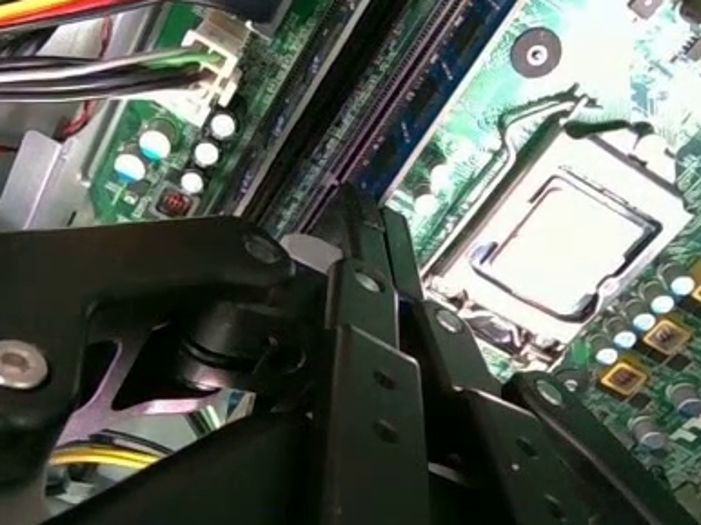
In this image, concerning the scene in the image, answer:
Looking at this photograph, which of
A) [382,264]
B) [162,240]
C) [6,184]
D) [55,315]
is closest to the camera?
[55,315]

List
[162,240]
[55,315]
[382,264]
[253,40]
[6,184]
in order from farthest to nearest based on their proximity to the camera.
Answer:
1. [6,184]
2. [253,40]
3. [382,264]
4. [162,240]
5. [55,315]

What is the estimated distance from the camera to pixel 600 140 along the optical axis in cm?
18.4

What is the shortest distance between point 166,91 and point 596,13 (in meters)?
0.100

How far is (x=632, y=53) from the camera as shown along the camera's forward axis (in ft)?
0.576

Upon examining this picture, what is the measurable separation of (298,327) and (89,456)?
127 mm

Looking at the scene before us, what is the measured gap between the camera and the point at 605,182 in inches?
7.41

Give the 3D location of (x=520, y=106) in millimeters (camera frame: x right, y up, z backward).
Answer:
(42, 39, -182)

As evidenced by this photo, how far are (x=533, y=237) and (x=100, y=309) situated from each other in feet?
0.447

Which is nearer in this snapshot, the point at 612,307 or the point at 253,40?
the point at 253,40

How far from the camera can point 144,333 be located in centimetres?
9.8

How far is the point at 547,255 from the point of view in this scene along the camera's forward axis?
19.9 centimetres

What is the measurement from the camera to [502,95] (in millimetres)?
181

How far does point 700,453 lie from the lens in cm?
24.5

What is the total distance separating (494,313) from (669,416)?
7.6 centimetres

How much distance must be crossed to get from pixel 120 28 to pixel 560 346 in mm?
151

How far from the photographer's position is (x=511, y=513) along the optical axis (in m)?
0.081

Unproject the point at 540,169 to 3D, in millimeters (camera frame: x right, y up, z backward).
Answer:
(48, 24, -187)

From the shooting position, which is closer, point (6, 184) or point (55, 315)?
point (55, 315)

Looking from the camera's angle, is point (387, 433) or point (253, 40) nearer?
point (387, 433)

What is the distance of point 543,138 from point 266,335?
0.106m

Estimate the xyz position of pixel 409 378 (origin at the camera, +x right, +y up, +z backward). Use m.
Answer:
(0.008, -0.016, -0.098)

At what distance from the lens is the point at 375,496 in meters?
0.073
